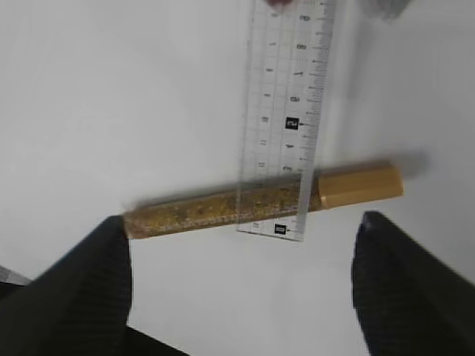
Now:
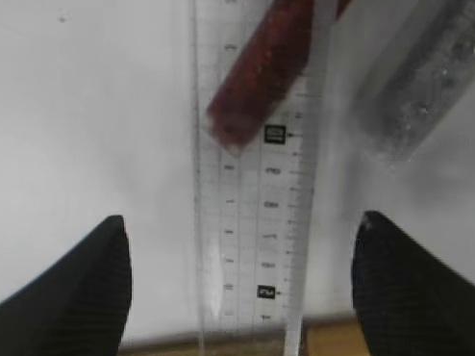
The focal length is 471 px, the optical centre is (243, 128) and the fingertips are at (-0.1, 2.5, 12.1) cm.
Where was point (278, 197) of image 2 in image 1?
[307, 40]
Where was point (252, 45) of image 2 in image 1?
out of view
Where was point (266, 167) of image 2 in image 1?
[300, 15]
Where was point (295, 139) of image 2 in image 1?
out of view
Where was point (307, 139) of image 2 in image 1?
out of view
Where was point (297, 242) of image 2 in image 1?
[318, 79]
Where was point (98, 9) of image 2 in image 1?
out of view
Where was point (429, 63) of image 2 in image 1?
out of view
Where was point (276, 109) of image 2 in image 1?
out of view
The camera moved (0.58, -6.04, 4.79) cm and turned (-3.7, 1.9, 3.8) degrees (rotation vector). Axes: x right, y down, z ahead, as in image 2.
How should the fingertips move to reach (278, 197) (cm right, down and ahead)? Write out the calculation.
Same point in image 1: (307, 40)
Lens distortion: small
Without the rotation = (307, 40) rotated by (3.7, -1.9, -3.8) degrees = (285, 5)
Shift in y = 5 - 197 = -192 px
Pixels from centre = 5 - 128 = -123 px
Depth = (focal length * move down - pixels from centre * move ahead) / shift = (471 * (-6.04) - (-123) * 4.79) / (-192) = (-2844.84 - (-589.17)) / (-192) = -2255.67 / (-192) = 11.7 cm
Right of the camera = (x - centre x) * depth / focal length = (278 - 243) * 11.7 / 471 = 0.9 cm
Down from the camera = (y - centre y) * depth / focal length = (197 - 128) * 11.7 / 471 = 1.7 cm
Offset = (right, down, depth) - fingertips = (0.9, 1.7, 11.7) - (-0.1, 2.5, 12.1) = (1.0, -0.8, -0.4) cm
If I closed now, would that point be between the fingertips? yes
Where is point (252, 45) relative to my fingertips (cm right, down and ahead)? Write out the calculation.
Same point in image 1: out of view, so can't triangulate
Estimated depth ~ 10.2 cm
Right of the camera = (x - centre x) * depth / focal length = (252 - 243) * 10.2 / 471 = 0.2 cm
Down from the camera = (y - centre y) * depth / focal length = (45 - 128) * 10.2 / 471 = -1.8 cm
Offset = (right, down, depth) - fingertips = (0.2, -1.8, 10.2) - (-0.1, 2.5, 12.1) = (0.3, -4.3, -1.9) cm
If I closed now, would that point be between the fingertips? no
